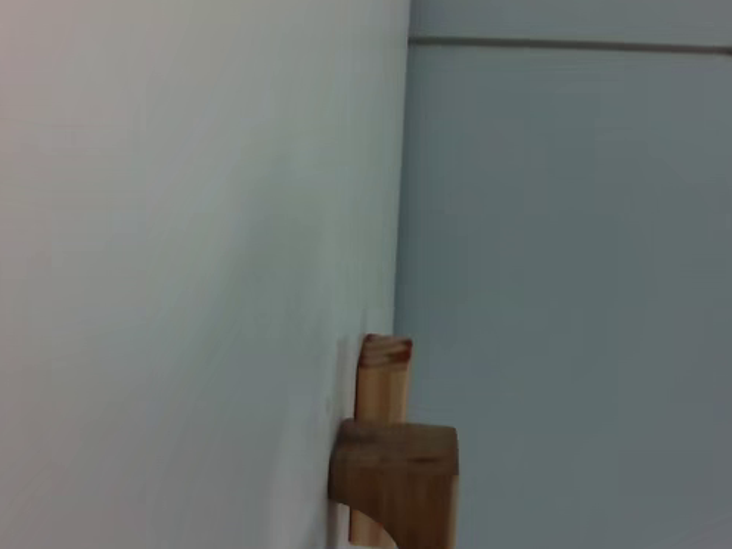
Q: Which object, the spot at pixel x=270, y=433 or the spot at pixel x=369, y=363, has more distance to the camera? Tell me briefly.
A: The spot at pixel x=369, y=363.
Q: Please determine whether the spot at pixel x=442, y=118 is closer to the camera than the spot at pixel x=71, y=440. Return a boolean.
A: False
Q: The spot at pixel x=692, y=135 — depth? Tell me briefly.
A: Estimated at 18.9 inches.
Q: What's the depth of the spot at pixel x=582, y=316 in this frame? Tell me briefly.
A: Roughly 20.1 inches.
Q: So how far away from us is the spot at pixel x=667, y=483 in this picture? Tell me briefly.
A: Around 21.1 inches.
